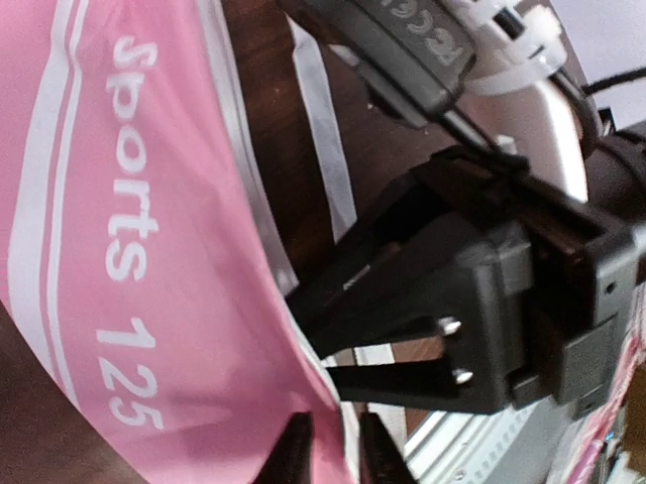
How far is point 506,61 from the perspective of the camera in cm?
6.1

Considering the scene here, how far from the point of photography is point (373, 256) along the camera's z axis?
0.392 feet

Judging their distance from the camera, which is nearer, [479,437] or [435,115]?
[435,115]

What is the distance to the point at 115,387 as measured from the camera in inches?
3.81

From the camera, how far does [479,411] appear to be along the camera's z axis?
9.3 cm

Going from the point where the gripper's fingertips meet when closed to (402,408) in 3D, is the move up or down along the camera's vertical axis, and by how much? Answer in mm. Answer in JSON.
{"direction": "down", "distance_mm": 42}

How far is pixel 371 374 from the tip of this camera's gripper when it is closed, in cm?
2.2

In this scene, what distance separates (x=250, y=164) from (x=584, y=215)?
0.409 feet

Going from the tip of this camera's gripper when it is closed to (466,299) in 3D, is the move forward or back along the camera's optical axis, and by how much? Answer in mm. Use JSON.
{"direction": "back", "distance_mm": 21}

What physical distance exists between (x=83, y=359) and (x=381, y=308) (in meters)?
0.10

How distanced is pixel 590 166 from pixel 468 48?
59mm

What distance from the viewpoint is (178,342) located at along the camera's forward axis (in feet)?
0.35

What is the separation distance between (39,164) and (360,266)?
0.399 feet

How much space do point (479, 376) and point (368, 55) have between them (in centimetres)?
8.6

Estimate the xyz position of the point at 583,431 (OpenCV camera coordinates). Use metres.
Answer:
(0.379, 0.268, 0.365)

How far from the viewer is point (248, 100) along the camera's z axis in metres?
0.14

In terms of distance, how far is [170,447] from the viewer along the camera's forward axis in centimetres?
10.4

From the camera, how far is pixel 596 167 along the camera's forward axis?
0.271 ft

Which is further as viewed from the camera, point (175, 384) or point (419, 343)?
point (419, 343)

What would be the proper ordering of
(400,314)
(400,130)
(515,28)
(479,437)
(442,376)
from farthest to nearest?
1. (479,437)
2. (400,130)
3. (442,376)
4. (400,314)
5. (515,28)

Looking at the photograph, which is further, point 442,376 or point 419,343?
point 419,343

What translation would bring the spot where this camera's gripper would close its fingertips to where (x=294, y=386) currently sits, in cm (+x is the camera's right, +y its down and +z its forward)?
(-1.3, -0.8, 1.4)

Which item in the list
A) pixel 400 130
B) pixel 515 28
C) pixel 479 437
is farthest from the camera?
pixel 479 437

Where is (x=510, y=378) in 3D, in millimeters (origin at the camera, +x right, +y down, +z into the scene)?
(52, 37, 85)

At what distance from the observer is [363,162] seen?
0.580 feet

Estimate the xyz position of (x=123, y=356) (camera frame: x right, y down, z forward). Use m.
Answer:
(-0.072, 0.036, 0.099)
